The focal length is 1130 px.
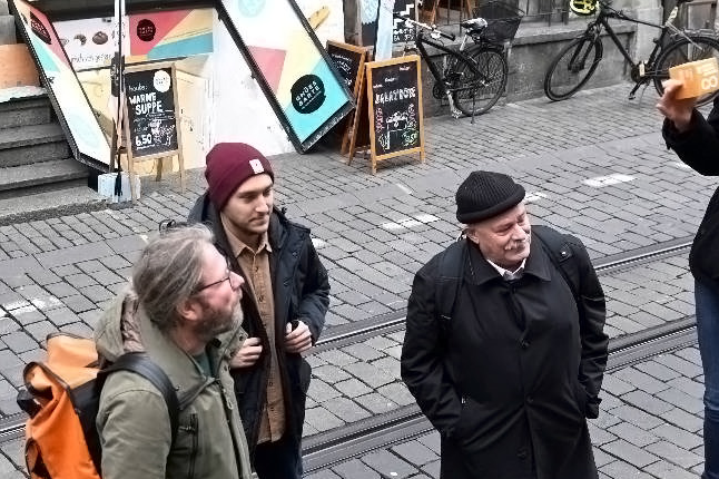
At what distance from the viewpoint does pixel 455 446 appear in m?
4.10

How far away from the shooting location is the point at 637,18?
14.9 metres

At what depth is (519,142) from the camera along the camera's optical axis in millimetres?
12321

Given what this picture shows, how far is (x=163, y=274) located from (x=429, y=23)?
11409 millimetres

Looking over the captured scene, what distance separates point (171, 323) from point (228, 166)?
3.50ft

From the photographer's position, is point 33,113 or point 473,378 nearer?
point 473,378

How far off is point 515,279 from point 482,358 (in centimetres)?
30

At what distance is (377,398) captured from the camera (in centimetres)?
655

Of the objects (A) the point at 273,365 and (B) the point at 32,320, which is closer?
(A) the point at 273,365

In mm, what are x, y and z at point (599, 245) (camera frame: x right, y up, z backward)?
(1869, -63, -9109)

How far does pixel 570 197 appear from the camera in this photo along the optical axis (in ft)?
33.9

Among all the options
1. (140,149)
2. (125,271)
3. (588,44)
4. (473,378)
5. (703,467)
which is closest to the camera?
(473,378)

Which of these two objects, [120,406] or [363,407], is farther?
[363,407]

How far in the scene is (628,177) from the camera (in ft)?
36.2

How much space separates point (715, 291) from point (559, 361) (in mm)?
753

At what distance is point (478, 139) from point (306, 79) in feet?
6.63

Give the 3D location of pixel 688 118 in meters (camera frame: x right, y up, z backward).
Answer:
(1.13, 0.41, -4.09)

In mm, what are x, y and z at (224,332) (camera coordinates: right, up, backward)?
(-398, -273, -3298)

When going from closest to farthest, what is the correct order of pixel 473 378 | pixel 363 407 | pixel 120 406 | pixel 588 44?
pixel 120 406 < pixel 473 378 < pixel 363 407 < pixel 588 44

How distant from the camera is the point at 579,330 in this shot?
4.13 metres

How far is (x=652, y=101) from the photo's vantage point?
47.0ft

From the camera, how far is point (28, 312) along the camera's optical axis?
7.54 meters

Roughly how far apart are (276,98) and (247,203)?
7.67 m
